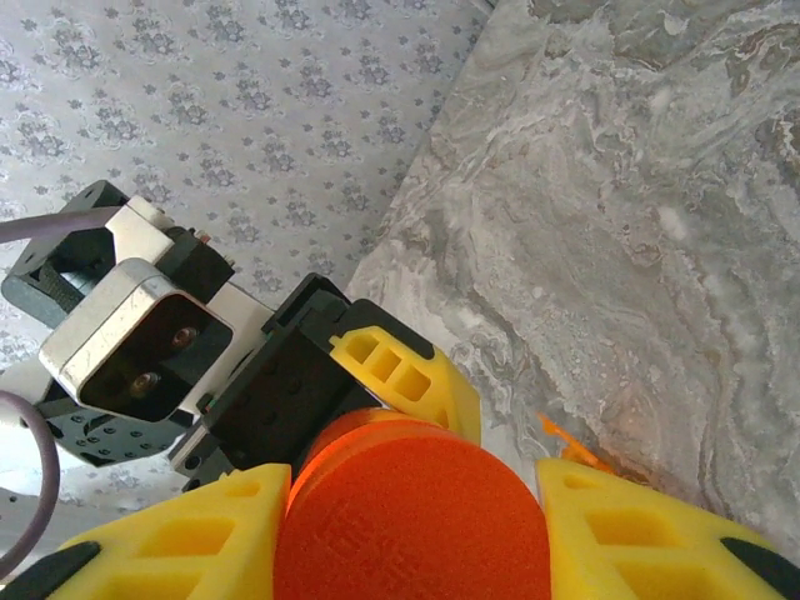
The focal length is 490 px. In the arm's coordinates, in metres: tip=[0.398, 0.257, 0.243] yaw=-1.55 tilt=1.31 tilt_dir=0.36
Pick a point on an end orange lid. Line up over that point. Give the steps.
End orange lid: pixel (404, 511)
Going straight down, the gripper lands at: (407, 485)
Offset right in the picture ≈ 0.010 m
Offset up in the picture ≈ -0.009 m
Picture right, in the arm's axes = (cos(yaw), sin(yaw)) = (cos(-1.55), sin(-1.55)) = (0.021, -1.000)
Picture up, in the arm's axes = (-sin(yaw), cos(yaw)) = (1.000, 0.021)
Move = offset right * picture right + offset up * picture up = 0.010 * (0.021, -1.000) + (-0.009) * (1.000, 0.021) = (-0.009, -0.010) m
Goal = tip + move = (0.398, 0.257) + (-0.009, -0.010) = (0.389, 0.247) m
Distance to move = sqrt((-0.009)^2 + (-0.010)^2) = 0.013 m
Lined up to begin with (within 0.02 m)? 0.013 < 0.02, so yes
